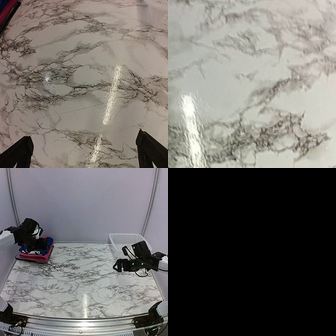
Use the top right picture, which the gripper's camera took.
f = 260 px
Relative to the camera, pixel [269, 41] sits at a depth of 39 cm.
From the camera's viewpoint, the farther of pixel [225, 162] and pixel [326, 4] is pixel [326, 4].
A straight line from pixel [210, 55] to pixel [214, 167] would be 15 cm long.
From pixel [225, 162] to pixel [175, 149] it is 6 cm.
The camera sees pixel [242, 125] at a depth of 33 cm.
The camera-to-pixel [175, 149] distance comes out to 29 cm.
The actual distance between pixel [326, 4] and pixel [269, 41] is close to 17 cm.
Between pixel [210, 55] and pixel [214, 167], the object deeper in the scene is pixel [210, 55].
